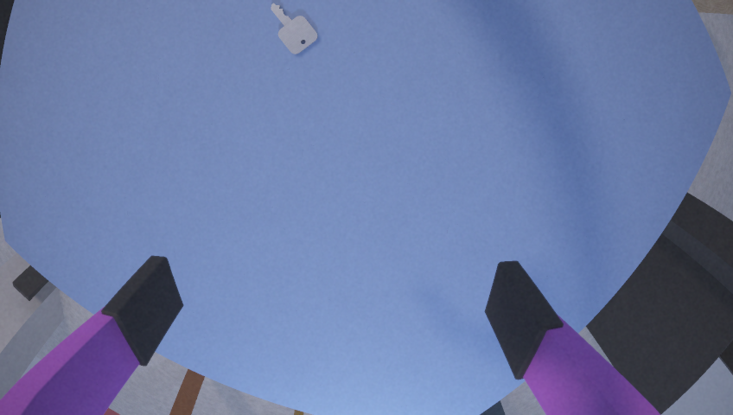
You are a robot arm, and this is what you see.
Q: Between the spot at pixel x=526, y=0 and the spot at pixel x=411, y=275, what's closest to the camera?
A: Comparing how far the spot at pixel x=526, y=0 and the spot at pixel x=411, y=275 are from the camera, the nearer is the spot at pixel x=526, y=0.
Q: quick check: the spot at pixel x=228, y=128 or the spot at pixel x=432, y=269 closer to cam?
A: The spot at pixel x=228, y=128 and the spot at pixel x=432, y=269 differ in depth, and the closer of them is the spot at pixel x=228, y=128.
Q: Estimate the camera's range to the key at x=295, y=31. (in cm)
A: The depth of the key at x=295, y=31 is 22.3 cm.
Q: How far away from the viewer does the spot at pixel x=673, y=143 sit, in cm?
A: The scene depth at the spot at pixel x=673, y=143 is 27.3 cm.
Q: how far between the key at x=295, y=31 and the spot at pixel x=432, y=269
(in cm)
A: Straight-line distance, the key at x=295, y=31 to the spot at pixel x=432, y=269: 27.2 cm.
Q: Please give distance of the spot at pixel x=519, y=380 from the spot at pixel x=228, y=128. (in cm)
A: The direct distance between the spot at pixel x=519, y=380 and the spot at pixel x=228, y=128 works out to 59.3 cm.
Q: What's the depth of the spot at pixel x=105, y=48 in this frame, in cm?
A: The camera sees the spot at pixel x=105, y=48 at a depth of 21.0 cm.
Q: How far is the spot at pixel x=519, y=380 from where the picture was taken, in cm?
A: From the lens, the spot at pixel x=519, y=380 is about 45.7 cm away.
